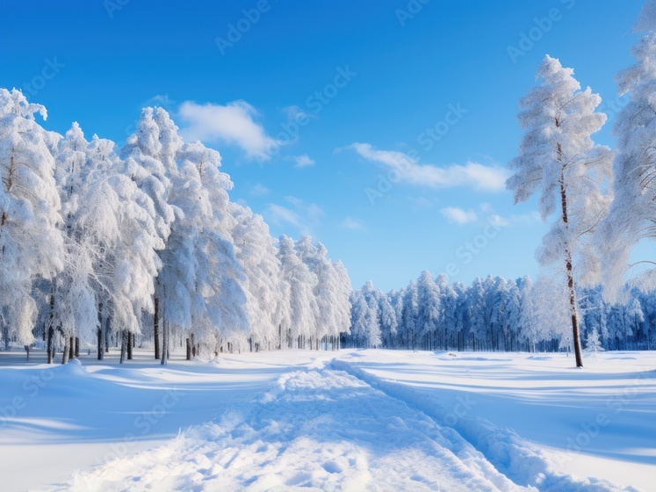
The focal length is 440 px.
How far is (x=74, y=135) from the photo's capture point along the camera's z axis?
2741 centimetres

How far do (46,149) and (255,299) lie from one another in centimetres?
1913

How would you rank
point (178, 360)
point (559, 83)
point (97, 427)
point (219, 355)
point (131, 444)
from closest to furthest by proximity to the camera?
point (131, 444) → point (97, 427) → point (559, 83) → point (178, 360) → point (219, 355)

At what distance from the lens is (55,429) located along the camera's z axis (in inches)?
345

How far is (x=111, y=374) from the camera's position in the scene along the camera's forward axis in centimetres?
1662

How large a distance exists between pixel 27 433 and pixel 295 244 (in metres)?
52.6

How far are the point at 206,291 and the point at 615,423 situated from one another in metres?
22.9

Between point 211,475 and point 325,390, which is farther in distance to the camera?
point 325,390

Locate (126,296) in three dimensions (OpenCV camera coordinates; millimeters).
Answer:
(-10290, 2599, 23287)

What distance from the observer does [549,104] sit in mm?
19999

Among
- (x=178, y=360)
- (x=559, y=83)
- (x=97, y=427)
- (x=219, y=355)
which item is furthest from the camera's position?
(x=219, y=355)

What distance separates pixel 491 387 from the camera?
43.2ft

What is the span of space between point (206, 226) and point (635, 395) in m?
23.6

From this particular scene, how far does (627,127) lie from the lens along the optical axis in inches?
641

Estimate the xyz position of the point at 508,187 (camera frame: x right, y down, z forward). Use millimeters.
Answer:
(8792, -2833, 20791)

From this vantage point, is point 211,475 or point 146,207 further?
point 146,207

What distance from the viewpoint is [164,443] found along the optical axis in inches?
295

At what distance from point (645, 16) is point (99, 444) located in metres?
15.1

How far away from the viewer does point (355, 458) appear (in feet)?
20.5

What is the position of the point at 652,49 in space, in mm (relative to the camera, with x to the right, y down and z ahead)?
(12844, -7779, 16617)

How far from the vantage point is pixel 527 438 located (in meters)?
7.17

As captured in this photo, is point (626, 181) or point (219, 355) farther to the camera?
point (219, 355)

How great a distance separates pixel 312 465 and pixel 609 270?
626 inches
